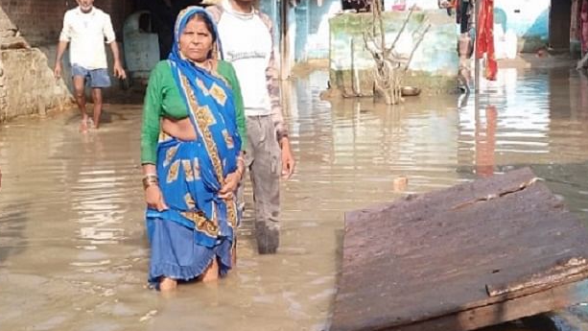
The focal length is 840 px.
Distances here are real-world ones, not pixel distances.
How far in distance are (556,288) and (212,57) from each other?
6.98 feet

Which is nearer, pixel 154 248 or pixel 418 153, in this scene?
pixel 154 248

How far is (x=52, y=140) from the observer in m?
9.82

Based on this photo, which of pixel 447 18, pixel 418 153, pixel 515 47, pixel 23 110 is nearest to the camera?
pixel 418 153

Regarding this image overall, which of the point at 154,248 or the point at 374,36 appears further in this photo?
the point at 374,36

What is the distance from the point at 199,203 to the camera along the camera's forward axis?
4.27 metres

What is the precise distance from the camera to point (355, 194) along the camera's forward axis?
6649 millimetres

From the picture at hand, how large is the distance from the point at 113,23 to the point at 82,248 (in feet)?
36.4

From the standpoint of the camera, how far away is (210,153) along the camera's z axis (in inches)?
167

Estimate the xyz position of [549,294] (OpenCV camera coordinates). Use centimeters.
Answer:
(94, 47, 306)

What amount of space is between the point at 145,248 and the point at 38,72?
7.73 meters

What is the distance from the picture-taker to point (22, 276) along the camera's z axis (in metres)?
4.68

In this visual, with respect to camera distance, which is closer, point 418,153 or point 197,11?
point 197,11

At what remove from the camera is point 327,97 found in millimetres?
14499

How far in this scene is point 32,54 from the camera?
1202 cm

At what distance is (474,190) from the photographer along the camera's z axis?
4673mm

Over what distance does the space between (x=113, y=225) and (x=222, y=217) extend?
5.39ft

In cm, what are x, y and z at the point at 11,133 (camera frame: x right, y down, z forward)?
(-343, -39, 1035)

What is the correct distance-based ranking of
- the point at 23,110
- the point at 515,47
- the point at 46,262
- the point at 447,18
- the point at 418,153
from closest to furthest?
1. the point at 46,262
2. the point at 418,153
3. the point at 23,110
4. the point at 447,18
5. the point at 515,47

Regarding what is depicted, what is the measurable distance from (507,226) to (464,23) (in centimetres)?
1411

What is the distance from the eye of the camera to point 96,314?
4032 mm

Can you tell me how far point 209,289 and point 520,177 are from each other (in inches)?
72.1

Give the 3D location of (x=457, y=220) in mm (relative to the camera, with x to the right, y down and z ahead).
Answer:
(827, 277, 4233)
